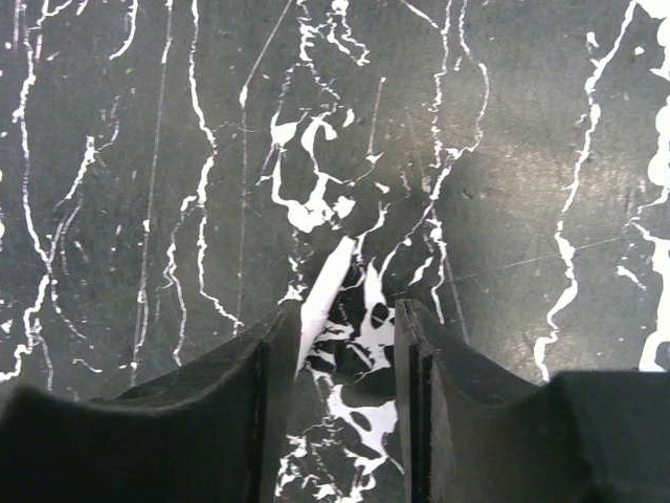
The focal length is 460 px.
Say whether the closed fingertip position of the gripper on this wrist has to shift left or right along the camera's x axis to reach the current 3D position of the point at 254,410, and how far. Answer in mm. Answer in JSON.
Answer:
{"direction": "left", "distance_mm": 19}

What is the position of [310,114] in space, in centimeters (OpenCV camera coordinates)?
(-0.8, -4.8, 16.0)

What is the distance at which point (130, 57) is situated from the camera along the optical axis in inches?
6.81

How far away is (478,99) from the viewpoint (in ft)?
0.481

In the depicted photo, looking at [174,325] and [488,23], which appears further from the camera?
[174,325]

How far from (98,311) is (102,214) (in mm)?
40

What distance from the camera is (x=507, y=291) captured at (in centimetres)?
15.3

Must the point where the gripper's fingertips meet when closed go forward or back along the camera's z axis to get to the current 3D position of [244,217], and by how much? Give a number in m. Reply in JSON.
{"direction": "forward", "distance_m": 0.023}

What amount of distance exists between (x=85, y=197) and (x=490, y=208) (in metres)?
0.155

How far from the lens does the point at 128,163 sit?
0.590ft

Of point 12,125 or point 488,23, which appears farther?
point 12,125

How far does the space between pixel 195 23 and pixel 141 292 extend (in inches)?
4.07

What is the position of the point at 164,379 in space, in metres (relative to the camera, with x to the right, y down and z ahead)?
(-0.030, 0.023, 0.083)

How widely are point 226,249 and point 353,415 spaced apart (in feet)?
0.261

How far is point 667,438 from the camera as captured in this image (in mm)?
30

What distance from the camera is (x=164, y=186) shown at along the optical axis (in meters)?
0.178

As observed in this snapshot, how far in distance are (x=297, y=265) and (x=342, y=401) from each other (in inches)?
2.17

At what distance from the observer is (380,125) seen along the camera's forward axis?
0.155 metres

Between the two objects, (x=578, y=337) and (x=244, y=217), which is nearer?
(x=578, y=337)

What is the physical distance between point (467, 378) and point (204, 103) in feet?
0.452

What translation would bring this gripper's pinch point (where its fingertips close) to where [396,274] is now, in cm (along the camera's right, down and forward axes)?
(1.8, -1.1, 1.2)

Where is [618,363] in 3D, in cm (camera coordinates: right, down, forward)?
(9.8, 3.8, 14.8)

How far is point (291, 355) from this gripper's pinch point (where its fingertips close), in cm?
2.6

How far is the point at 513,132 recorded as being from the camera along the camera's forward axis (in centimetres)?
14.5

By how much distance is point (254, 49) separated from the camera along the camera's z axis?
162 millimetres
